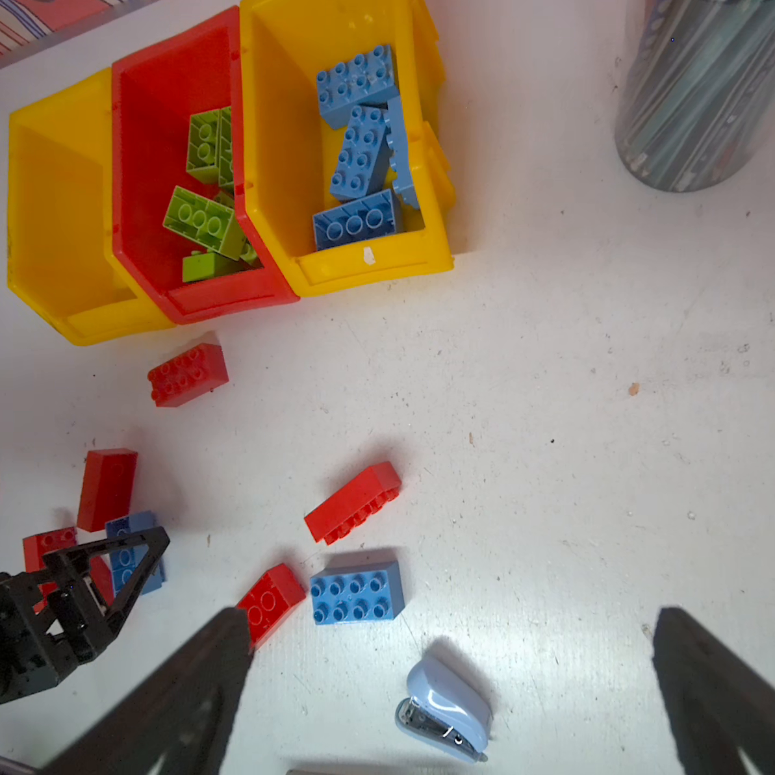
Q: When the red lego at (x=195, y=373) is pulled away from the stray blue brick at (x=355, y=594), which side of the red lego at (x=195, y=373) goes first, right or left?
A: left
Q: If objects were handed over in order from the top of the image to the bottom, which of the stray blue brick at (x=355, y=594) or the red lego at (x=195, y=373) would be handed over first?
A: the red lego
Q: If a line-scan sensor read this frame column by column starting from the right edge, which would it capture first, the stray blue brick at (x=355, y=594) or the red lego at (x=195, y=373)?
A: the stray blue brick
